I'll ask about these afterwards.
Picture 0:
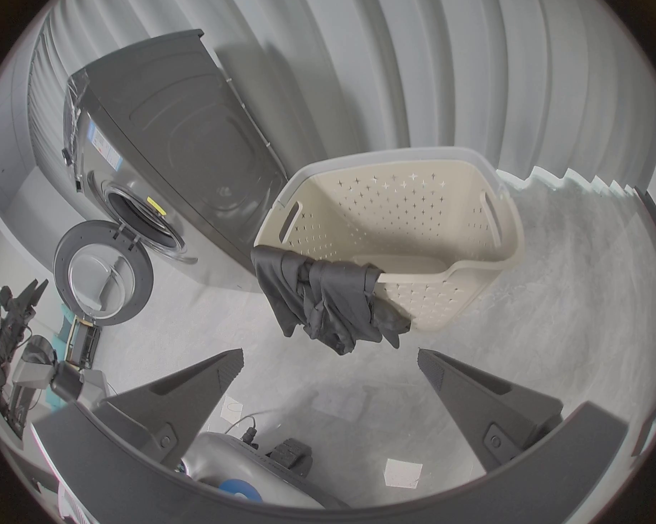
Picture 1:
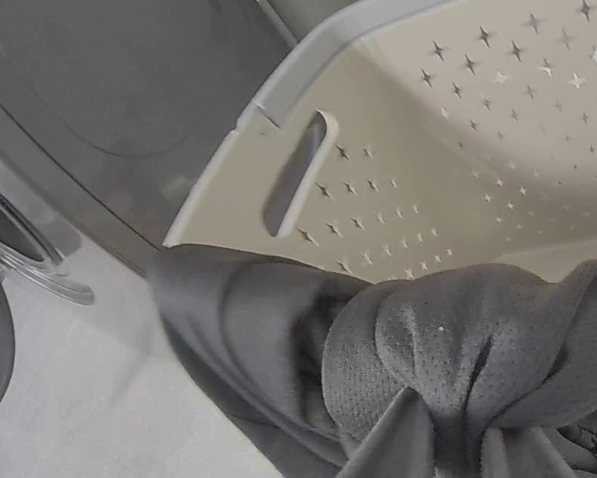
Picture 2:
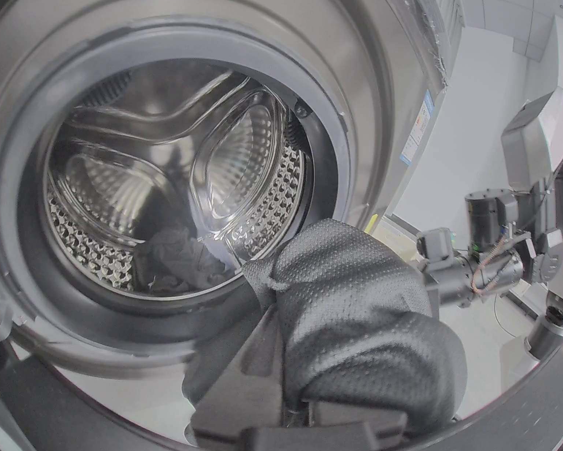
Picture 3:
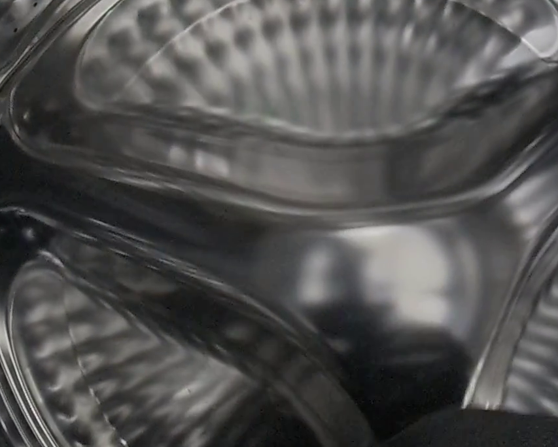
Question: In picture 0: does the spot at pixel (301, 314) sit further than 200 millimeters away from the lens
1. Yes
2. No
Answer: 1.

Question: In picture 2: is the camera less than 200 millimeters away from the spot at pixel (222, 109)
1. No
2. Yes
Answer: 1.

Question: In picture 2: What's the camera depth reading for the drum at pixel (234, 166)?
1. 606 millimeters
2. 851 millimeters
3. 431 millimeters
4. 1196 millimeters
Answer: 3.

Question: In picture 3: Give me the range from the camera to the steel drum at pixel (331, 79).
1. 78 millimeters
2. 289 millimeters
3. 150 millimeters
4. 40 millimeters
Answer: 3.

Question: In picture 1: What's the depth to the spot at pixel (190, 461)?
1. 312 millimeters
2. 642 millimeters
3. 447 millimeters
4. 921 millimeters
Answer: 2.

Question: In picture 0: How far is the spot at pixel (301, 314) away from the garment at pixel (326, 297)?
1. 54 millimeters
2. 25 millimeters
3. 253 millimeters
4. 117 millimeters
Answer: 4.

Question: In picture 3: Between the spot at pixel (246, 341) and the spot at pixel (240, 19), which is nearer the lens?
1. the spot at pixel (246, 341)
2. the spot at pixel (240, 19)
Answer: 1.

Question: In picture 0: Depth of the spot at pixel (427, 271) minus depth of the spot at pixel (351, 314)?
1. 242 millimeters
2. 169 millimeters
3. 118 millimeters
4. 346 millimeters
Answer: 1.

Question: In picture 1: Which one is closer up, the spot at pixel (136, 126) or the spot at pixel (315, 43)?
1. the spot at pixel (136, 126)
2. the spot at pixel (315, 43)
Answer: 2.

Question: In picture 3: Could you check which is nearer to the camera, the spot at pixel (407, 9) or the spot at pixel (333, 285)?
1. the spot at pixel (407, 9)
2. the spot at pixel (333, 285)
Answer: 2.

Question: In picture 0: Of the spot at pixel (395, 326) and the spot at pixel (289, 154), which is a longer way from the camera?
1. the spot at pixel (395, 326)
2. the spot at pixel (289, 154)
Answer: 2.

